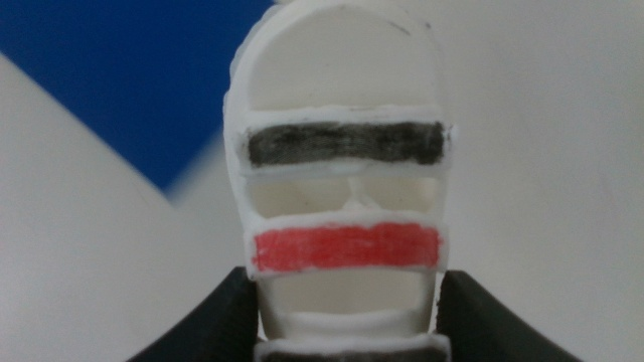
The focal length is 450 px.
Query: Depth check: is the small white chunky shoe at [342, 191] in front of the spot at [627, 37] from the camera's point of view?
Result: yep
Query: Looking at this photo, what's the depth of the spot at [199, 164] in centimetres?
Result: 21.6 cm
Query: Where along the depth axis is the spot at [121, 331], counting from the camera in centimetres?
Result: 23.5 cm
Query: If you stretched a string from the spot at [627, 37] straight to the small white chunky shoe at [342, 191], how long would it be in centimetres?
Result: 21.9 cm
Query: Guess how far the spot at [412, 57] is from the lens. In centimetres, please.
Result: 9.7 cm
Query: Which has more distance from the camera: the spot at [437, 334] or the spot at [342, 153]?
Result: the spot at [437, 334]
